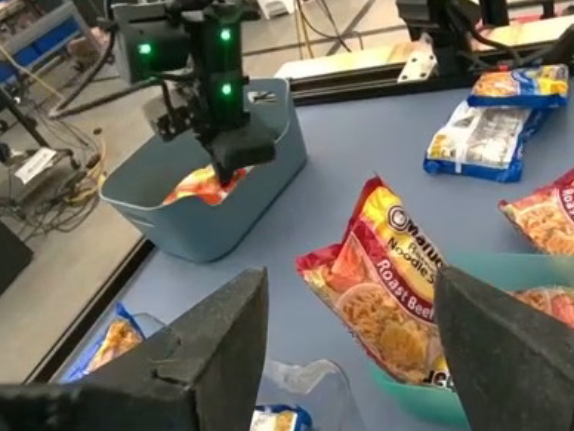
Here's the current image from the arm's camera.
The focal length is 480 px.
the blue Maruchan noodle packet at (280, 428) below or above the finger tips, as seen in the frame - below
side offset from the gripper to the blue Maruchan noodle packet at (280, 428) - 34 mm to the left
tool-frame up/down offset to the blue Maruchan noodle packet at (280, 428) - 243 mm down
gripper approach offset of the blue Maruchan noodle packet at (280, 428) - 199 mm
